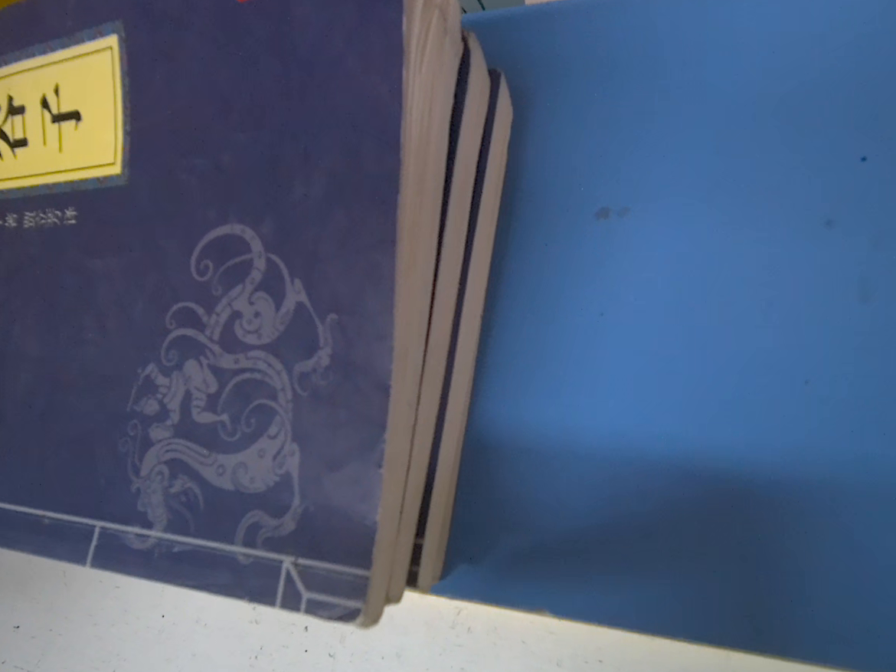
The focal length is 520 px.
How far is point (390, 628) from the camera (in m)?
0.270
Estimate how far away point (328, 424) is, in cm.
10.2
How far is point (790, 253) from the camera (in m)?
0.135
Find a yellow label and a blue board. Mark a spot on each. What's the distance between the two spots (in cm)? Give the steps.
Yellow label: pixel (24, 125), depth: about 13.7 cm
Blue board: pixel (846, 431), depth: about 11.8 cm
Difference in the image plane: about 21.9 cm
Depth difference = 13.7 - 11.8 = 1.9 cm
Total distance = sqrt(difference in the image plane^2 + depth difference^2) = sqrt(21.9^2 + 1.9^2) = 22.0 cm
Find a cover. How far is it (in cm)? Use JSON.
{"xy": [106, 390], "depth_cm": 12.0}
